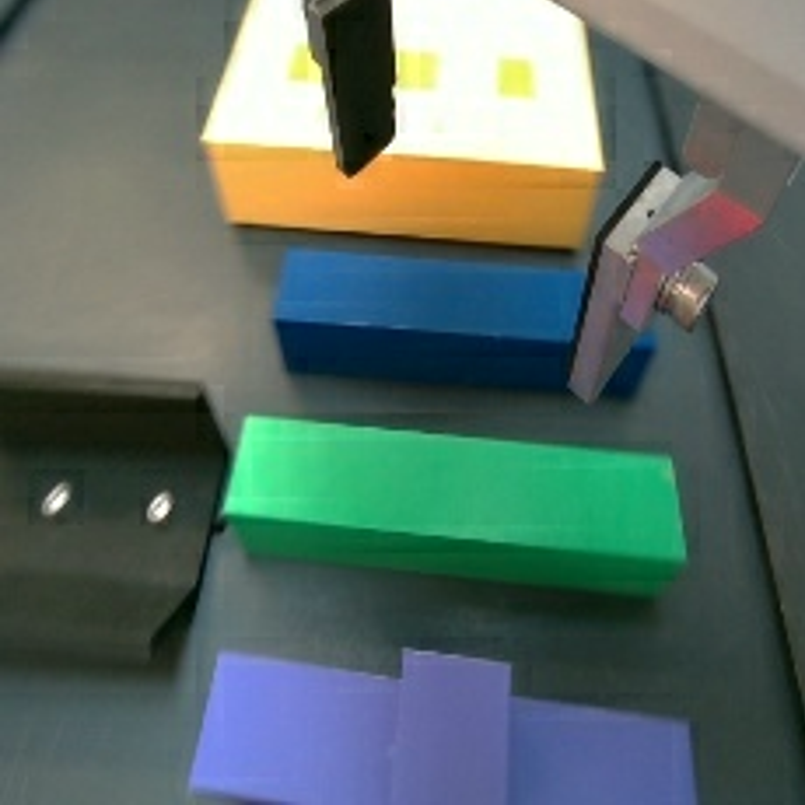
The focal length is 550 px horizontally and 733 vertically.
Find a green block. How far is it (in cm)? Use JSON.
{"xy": [323, 491], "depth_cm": 23.9}
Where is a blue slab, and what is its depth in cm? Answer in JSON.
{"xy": [334, 313], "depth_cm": 28.3}
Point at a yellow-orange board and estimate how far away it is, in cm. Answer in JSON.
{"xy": [498, 134], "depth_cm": 32.6}
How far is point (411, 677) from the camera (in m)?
0.148
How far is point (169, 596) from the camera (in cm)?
23.9
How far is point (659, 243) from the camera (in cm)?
10.0
